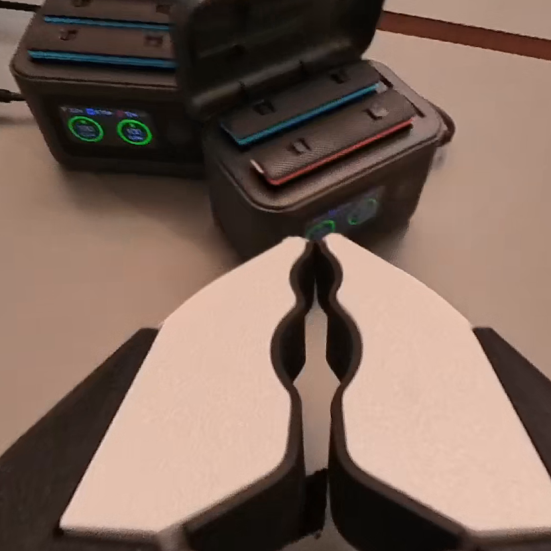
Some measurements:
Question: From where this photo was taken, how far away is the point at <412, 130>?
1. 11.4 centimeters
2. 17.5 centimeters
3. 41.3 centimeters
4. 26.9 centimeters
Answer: 2

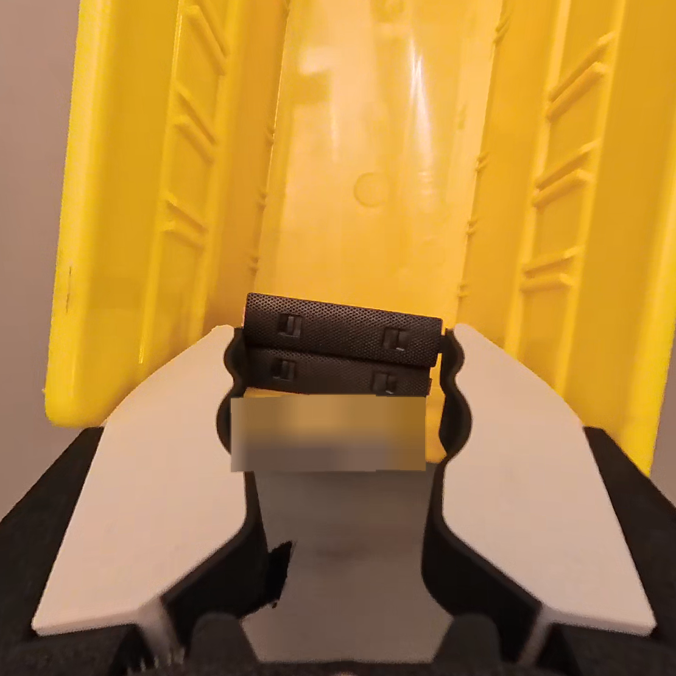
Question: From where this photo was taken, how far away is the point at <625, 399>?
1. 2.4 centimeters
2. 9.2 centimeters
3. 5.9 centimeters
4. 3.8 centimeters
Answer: 2

